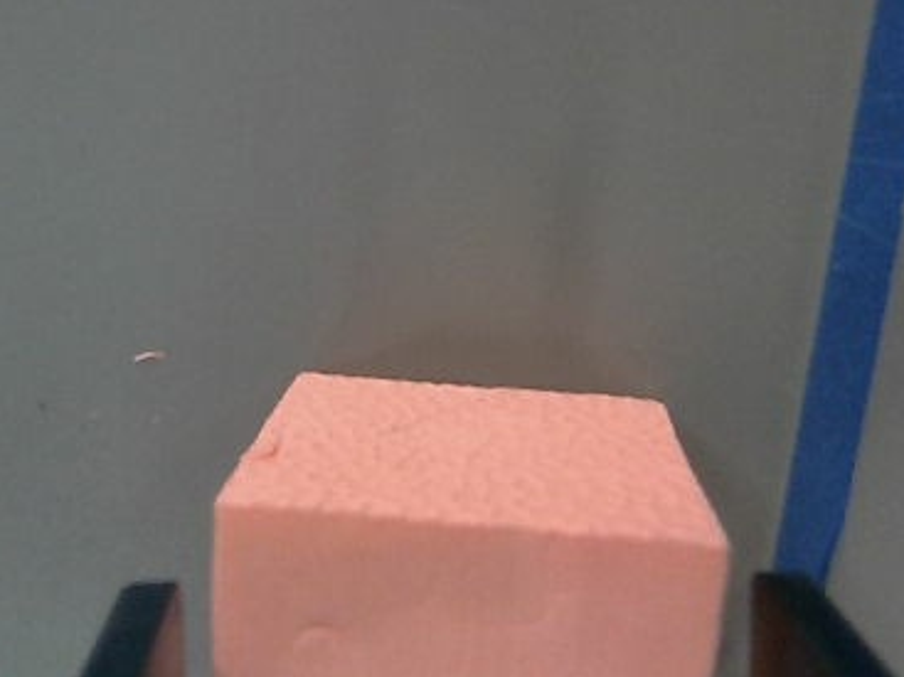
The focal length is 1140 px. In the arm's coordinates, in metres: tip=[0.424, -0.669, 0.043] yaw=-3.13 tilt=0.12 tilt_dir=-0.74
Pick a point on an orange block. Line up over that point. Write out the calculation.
Orange block: at (466, 577)
Going straight down, the gripper lands at: (462, 622)
Offset right in the picture ≈ 0.002 m
Offset up in the picture ≈ 0.018 m
Picture right, in the arm's axes = (cos(yaw), sin(yaw)) = (cos(-3.13), sin(-3.13)) = (-1.000, -0.012)
Picture up, in the arm's axes = (-sin(yaw), cos(yaw)) = (0.012, -1.000)
Move = offset right * picture right + offset up * picture up = 0.002 * (-1.000, -0.012) + 0.018 * (0.012, -1.000) = (-0.002, -0.018) m
New position = tip + move = (0.424, -0.669) + (-0.002, -0.018) = (0.422, -0.687) m
Length of the move = sqrt((-0.002)^2 + (-0.018)^2) = 0.018 m
Lined up before moving (within 0.02 m)? 0.018 < 0.02, so yes
